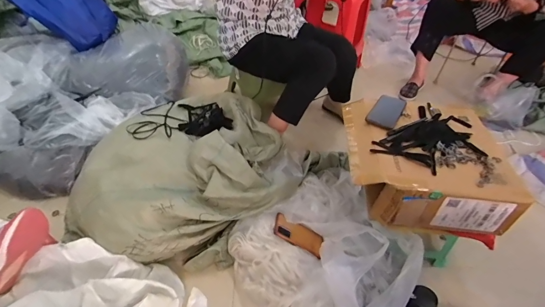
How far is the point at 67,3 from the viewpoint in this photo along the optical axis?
127.1 centimetres

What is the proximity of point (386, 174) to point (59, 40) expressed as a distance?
150.1 centimetres

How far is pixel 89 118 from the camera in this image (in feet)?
3.45

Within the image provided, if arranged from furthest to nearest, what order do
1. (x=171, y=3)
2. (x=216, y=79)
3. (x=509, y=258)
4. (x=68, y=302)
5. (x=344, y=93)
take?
1. (x=171, y=3)
2. (x=216, y=79)
3. (x=344, y=93)
4. (x=509, y=258)
5. (x=68, y=302)

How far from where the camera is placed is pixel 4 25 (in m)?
1.47

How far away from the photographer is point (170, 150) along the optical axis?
0.90 m

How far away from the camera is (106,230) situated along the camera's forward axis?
0.78 m

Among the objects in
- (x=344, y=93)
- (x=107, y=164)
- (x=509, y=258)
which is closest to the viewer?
(x=107, y=164)

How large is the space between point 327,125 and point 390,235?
594mm

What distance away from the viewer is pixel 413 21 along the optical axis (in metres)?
2.32

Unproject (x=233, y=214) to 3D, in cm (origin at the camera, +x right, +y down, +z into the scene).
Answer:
(-10.3, 16.4, 81.9)

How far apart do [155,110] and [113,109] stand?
0.532ft

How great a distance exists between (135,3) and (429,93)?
1.76 meters

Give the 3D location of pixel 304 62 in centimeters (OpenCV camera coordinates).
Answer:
(10.9, -31.0, 104.3)

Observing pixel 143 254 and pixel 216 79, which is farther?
pixel 216 79

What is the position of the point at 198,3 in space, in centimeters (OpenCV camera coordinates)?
(-47.4, -96.2, 197.4)

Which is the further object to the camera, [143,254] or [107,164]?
[107,164]

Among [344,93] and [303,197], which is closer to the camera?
[303,197]

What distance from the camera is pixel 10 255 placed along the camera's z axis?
0.69 metres

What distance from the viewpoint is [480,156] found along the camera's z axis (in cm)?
73.6

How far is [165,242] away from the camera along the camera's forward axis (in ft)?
2.49

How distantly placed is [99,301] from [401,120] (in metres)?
0.89

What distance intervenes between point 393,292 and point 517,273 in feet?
1.75
